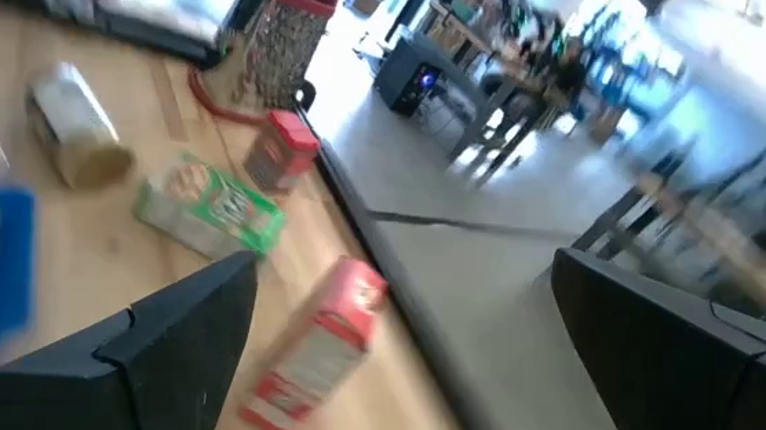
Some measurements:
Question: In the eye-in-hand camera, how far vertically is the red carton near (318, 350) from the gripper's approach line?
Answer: Approximately 13.7 centimetres down.

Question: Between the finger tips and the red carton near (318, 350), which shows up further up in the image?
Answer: In the image, the finger tips appear further up.

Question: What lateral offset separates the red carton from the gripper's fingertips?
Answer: Looks like 4.6 centimetres to the left.

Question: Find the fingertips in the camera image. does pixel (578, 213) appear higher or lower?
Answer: In the camera image, pixel (578, 213) appears higher than the fingertips.

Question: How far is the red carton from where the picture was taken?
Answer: I'd estimate 28.5 centimetres.

